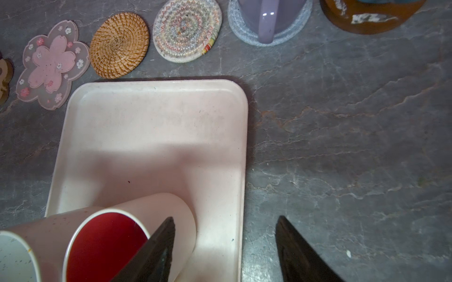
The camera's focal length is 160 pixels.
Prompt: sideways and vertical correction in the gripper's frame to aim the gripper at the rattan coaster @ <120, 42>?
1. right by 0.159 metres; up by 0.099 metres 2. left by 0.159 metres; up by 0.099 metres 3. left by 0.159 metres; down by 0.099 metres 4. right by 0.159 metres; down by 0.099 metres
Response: 2.

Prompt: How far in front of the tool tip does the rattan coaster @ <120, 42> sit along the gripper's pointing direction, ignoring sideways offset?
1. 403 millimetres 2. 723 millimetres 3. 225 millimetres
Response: 3.

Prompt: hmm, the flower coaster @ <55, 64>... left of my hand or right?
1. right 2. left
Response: 2.

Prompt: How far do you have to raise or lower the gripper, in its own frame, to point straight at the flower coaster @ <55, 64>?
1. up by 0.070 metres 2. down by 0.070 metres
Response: 1.

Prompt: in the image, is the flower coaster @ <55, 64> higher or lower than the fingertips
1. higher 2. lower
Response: 1.

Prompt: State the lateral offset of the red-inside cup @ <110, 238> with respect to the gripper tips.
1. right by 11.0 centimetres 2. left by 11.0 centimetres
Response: 2.

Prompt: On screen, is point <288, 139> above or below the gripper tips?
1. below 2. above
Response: 2.

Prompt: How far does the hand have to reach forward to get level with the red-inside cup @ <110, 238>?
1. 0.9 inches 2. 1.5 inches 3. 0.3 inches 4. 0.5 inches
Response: 2.

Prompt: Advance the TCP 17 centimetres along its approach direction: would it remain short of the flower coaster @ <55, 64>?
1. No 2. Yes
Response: 2.

